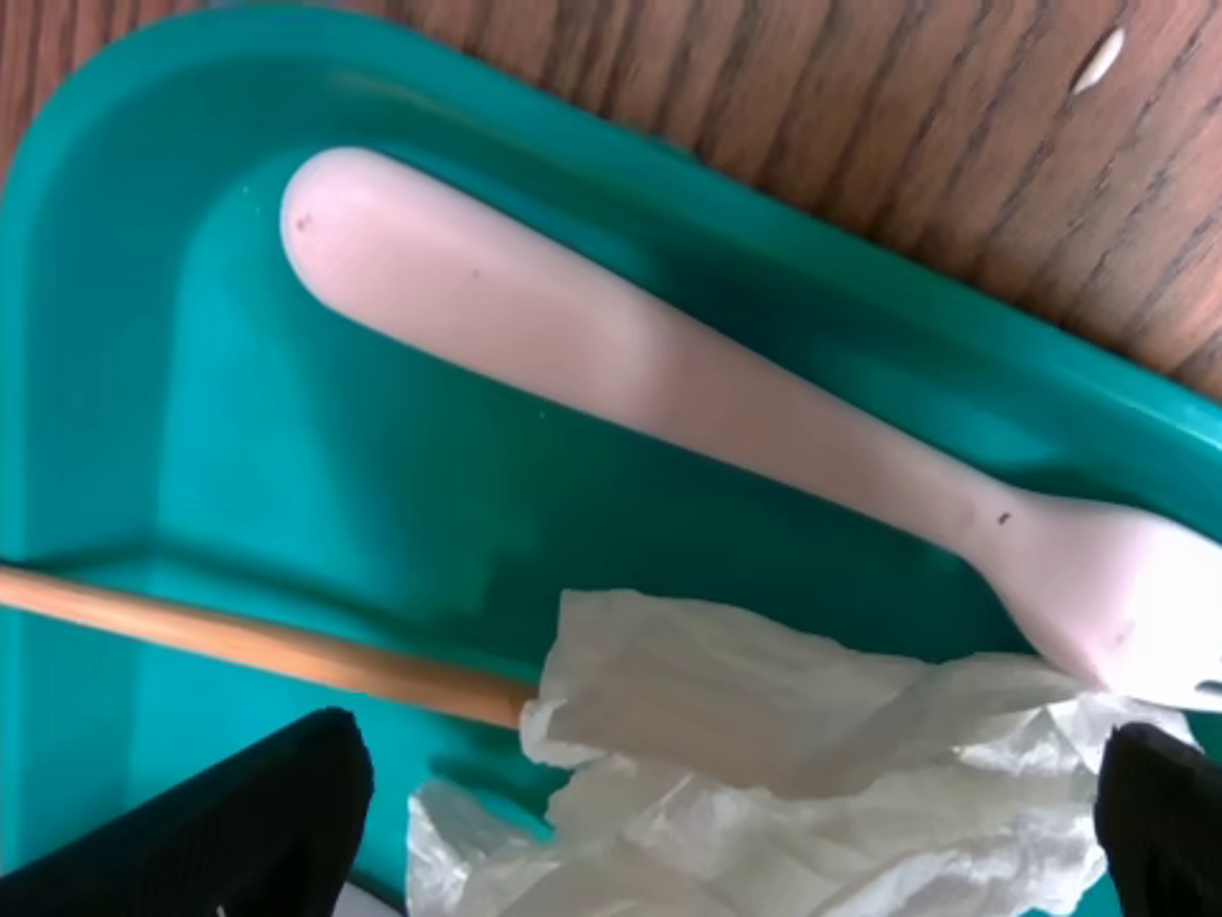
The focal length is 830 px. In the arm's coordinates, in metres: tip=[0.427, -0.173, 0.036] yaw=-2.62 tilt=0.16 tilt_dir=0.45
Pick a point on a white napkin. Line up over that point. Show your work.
White napkin: pixel (826, 780)
Going straight down, the gripper lands at: (759, 621)
Error right in the picture ~ 0.011 m
Error up in the picture ~ -0.013 m
Picture right, in the arm's axes = (cos(yaw), sin(yaw)) = (cos(-2.62), sin(-2.62)) = (-0.867, -0.498)
Picture up, in the arm's axes = (-sin(yaw), cos(yaw)) = (0.498, -0.867)
Move = error right * picture right + error up * picture up = 0.011 * (-0.867, -0.498) + (-0.013) * (0.498, -0.867) = (-0.016, 0.006) m
New position = tip + move = (0.427, -0.173) + (-0.016, 0.006) = (0.411, -0.167) m
Length of the move = sqrt((-0.016)**2 + 0.006**2) = 0.017 m
Lined up already (within 0.02 m)? 0.017 < 0.02, so yes
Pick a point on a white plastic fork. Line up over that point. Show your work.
White plastic fork: pixel (1136, 602)
Going straight down, the gripper lands at: (759, 621)
Error right in the picture ~ 0.049 m
Error up in the picture ~ 0.009 m
Picture right, in the arm's axes = (cos(yaw), sin(yaw)) = (cos(-2.62), sin(-2.62)) = (-0.867, -0.498)
Picture up, in the arm's axes = (-sin(yaw), cos(yaw)) = (0.498, -0.867)
Move = error right * picture right + error up * picture up = 0.049 * (-0.867, -0.498) + 0.009 * (0.498, -0.867) = (-0.038, -0.032) m
New position = tip + move = (0.427, -0.173) + (-0.038, -0.032) = (0.389, -0.205) m
Length of the move = sqrt((-0.038)**2 + (-0.032)**2) = 0.050 m
Lined up already (within 0.02 m)? 0.050 >= 0.02, so no
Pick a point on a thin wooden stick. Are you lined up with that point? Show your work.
Thin wooden stick: pixel (474, 696)
Going straight down, the gripper lands at: (759, 621)
Error right in the picture ~ -0.043 m
Error up in the picture ~ -0.017 m
Picture right, in the arm's axes = (cos(yaw), sin(yaw)) = (cos(-2.62), sin(-2.62)) = (-0.867, -0.498)
Picture up, in the arm's axes = (-sin(yaw), cos(yaw)) = (0.498, -0.867)
Move = error right * picture right + error up * picture up = -0.043 * (-0.867, -0.498) + (-0.017) * (0.498, -0.867) = (0.029, 0.036) m
New position = tip + move = (0.427, -0.173) + (0.029, 0.036) = (0.456, -0.137) m
Length of the move = sqrt(0.029**2 + 0.036**2) = 0.046 m
Lined up (within 0.02 m)? 0.046 >= 0.02, so no
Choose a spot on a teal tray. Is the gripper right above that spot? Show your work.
Teal tray: pixel (260, 467)
Going straight down, the gripper lands at: (759, 621)
Error right in the picture ~ -0.081 m
Error up in the picture ~ 0.013 m
Picture right, in the arm's axes = (cos(yaw), sin(yaw)) = (cos(-2.62), sin(-2.62)) = (-0.867, -0.498)
Picture up, in the arm's axes = (-sin(yaw), cos(yaw)) = (0.498, -0.867)
Move = error right * picture right + error up * picture up = -0.081 * (-0.867, -0.498) + 0.013 * (0.498, -0.867) = (0.077, 0.029) m
New position = tip + move = (0.427, -0.173) + (0.077, 0.029) = (0.504, -0.144) m
Length of the move = sqrt(0.077**2 + 0.029**2) = 0.082 m
Lined up (within 0.02 m)? 0.082 >= 0.02, so no
